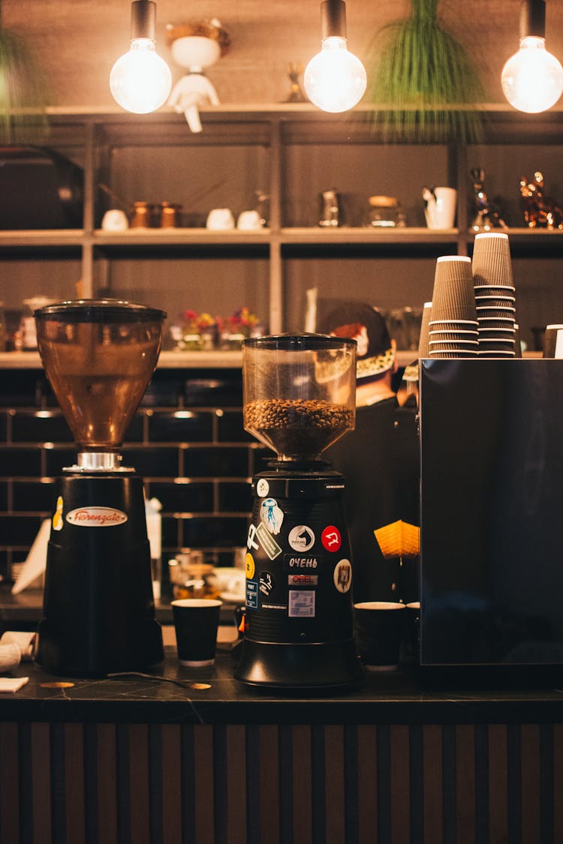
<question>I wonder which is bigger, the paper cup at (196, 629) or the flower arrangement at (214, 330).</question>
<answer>The flower arrangement is larger.</answer>
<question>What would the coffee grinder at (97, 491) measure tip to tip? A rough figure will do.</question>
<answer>0.5 m end to end.</answer>
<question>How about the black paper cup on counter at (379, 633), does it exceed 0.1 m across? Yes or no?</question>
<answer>no</answer>
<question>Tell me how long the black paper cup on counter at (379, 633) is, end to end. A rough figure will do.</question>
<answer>I'd put the black paper cup on counter at (379, 633) at 0.1 m.</answer>
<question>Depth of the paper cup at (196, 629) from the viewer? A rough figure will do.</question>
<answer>It's about 2.0 m away.</answer>
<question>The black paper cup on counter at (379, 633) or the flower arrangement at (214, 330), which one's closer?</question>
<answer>The black paper cup on counter is the nearer one.</answer>
